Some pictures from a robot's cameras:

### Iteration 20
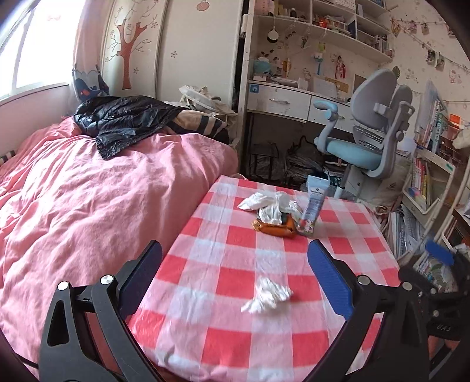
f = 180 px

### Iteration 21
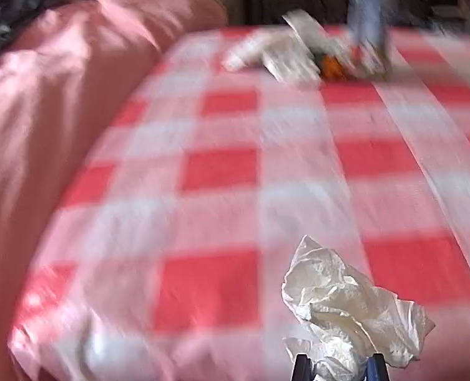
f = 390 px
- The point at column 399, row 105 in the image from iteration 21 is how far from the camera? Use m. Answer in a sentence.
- I'd say 0.327 m.
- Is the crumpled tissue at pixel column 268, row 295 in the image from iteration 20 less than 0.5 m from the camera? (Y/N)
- Y
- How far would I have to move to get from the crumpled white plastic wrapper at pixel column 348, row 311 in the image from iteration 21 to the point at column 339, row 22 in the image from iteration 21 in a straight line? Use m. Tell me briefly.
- 1.488 m
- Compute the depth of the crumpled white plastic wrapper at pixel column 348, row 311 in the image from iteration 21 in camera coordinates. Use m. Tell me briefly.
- Around 0.116 m.
